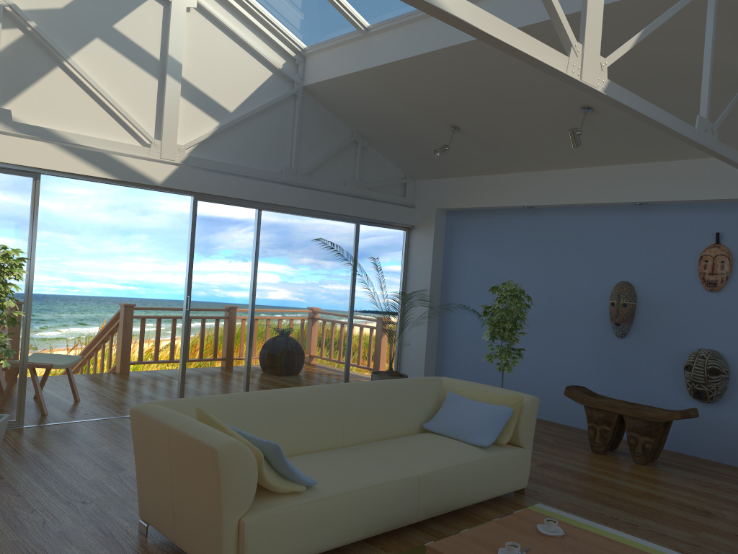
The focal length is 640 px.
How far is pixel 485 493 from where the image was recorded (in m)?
3.79

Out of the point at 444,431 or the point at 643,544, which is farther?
the point at 444,431

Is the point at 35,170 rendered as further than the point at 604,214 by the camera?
No

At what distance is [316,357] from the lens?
6915mm

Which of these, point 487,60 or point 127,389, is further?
point 127,389

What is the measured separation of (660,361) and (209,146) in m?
4.57

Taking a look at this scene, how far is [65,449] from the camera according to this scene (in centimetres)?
448

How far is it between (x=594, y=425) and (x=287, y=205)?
354cm

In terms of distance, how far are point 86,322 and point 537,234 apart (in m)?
8.44

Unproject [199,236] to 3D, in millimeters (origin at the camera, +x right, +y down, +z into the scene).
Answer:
(-1563, -368, 5887)

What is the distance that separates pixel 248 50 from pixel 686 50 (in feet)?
12.6

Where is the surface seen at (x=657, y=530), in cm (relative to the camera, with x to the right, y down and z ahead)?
(169, 148, 374)

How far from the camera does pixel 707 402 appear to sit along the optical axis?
17.9ft

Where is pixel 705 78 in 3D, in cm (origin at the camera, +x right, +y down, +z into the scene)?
(193, -114, 368)

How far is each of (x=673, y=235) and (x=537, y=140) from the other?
1.50m

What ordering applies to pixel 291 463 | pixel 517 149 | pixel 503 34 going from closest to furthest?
pixel 503 34 < pixel 291 463 < pixel 517 149

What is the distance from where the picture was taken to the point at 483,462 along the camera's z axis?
3790mm

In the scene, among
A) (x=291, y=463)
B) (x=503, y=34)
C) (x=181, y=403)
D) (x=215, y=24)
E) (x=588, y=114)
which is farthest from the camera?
(x=215, y=24)

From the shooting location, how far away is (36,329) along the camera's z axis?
11052 millimetres

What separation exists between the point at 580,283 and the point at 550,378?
103cm

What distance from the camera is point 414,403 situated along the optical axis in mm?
4331

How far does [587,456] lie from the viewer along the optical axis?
17.3 feet

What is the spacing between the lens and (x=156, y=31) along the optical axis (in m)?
5.54
